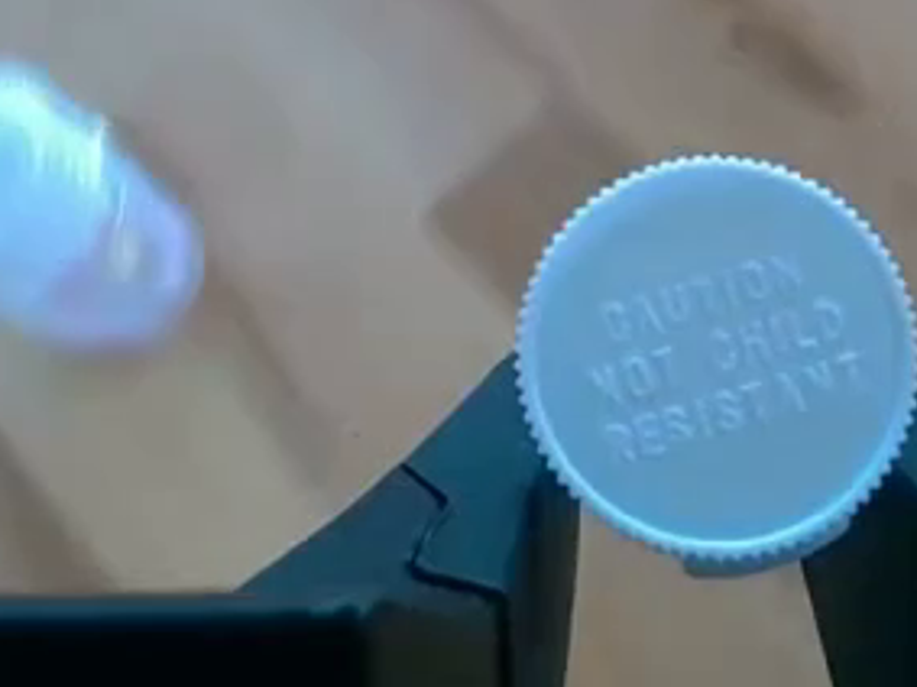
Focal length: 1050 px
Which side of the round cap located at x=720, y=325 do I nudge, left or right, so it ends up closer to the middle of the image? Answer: Right.
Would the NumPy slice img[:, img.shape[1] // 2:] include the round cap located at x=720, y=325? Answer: Yes.
